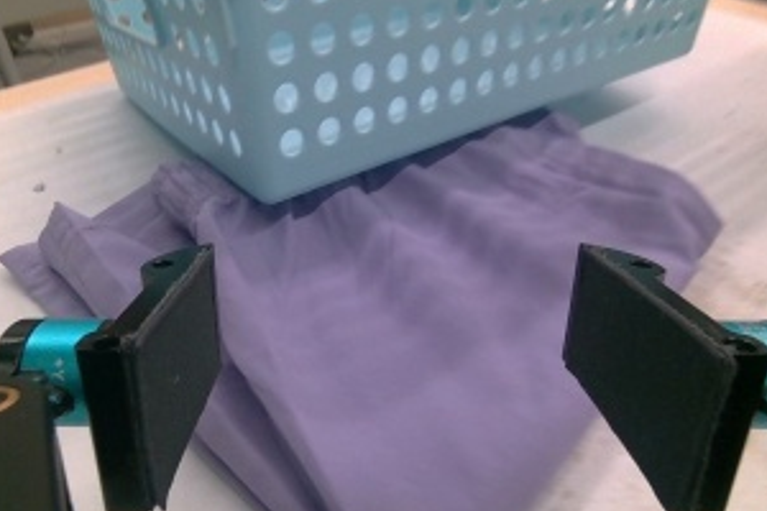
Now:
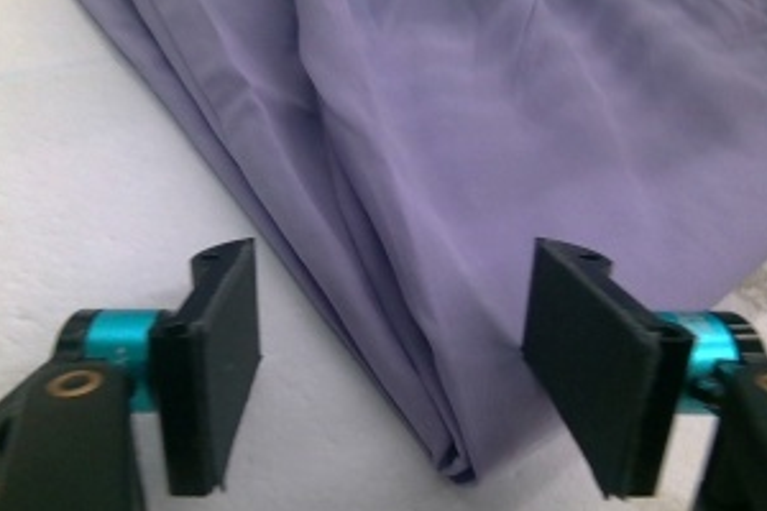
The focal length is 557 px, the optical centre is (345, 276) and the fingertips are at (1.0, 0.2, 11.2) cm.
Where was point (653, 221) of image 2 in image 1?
[520, 378]
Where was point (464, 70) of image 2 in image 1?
[348, 298]
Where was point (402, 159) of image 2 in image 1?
[302, 386]
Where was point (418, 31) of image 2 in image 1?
[308, 277]
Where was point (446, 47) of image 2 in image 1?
[332, 283]
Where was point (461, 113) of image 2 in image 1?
[351, 342]
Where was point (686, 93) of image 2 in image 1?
[528, 264]
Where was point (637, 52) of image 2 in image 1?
[481, 242]
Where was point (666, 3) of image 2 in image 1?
[497, 192]
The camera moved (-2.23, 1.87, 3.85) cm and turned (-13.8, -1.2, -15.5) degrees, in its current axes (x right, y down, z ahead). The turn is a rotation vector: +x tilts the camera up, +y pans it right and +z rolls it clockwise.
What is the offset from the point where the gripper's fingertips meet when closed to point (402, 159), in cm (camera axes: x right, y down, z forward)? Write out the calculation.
Match in image 1: (302, 386)
Lens distortion: small
With the camera's turn undone = (302, 386) rotated by (13.8, 1.2, 15.5) degrees = (305, 238)
Parallax in x = 305 - 402 = -97 px
Pixels from centre = 305 - 345 = -40 px
Depth = (focal length * move right - pixels from centre * move ahead) / parallax = (557 * (-2.23) - (-40) * 3.85) / (-97) = (-1242.11 - (-154)) / (-97) = -1088.11 / (-97) = 11.2 cm
Right of the camera = (x - centre x) * depth / focal length = (402 - 345) * 11.2 / 557 = 1.1 cm
Down from the camera = (y - centre y) * depth / focal length = (159 - 276) * 11.2 / 557 = -2.4 cm
Offset = (right, down, depth) - fingertips = (1.1, -2.4, 11.2) - (1.0, 0.2, 11.2) = (0.1, -2.6, 0.0) cm
Would the fingertips close on that exact spot? no
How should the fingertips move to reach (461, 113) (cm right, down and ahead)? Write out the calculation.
Match in image 1: (351, 342)
Lens distortion: small
With the camera's turn undone = (351, 342) rotated by (13.8, 1.2, 15.5) degrees = (363, 210)
Parallax in x = 363 - 461 = -98 px
Pixels from centre = 363 - 345 = 18 px
Depth = (focal length * move right - pixels from centre * move ahead) / parallax = (557 * (-2.23) - 18 * 3.85) / (-98) = (-1242.11 - 69.3) / (-98) = -1311.41 / (-98) = 13.4 cm
Right of the camera = (x - centre x) * depth / focal length = (461 - 345) * 13.4 / 557 = 2.8 cm
Down from the camera = (y - centre y) * depth / focal length = (113 - 276) * 13.4 / 557 = -3.9 cm
Offset = (right, down, depth) - fingertips = (2.8, -3.9, 13.4) - (1.0, 0.2, 11.2) = (1.8, -4.1, 2.2) cm
Would the fingertips close on that exact spot? no
